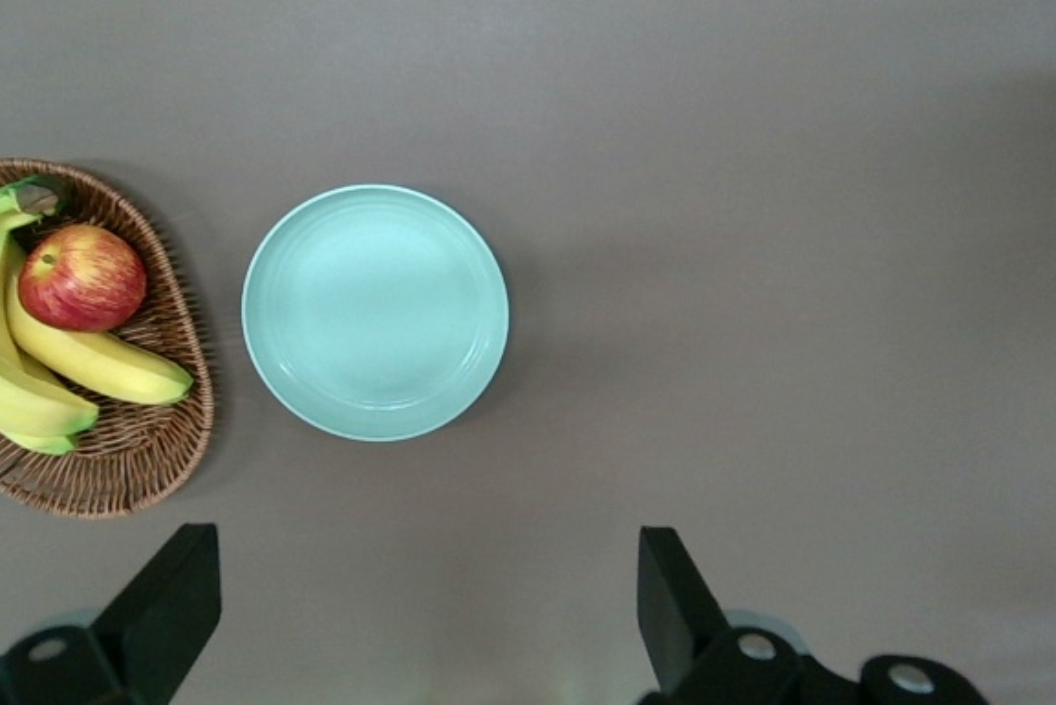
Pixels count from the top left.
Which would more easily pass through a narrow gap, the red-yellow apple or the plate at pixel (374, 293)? the red-yellow apple
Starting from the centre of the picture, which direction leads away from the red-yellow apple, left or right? right
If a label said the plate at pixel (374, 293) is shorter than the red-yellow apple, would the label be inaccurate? yes
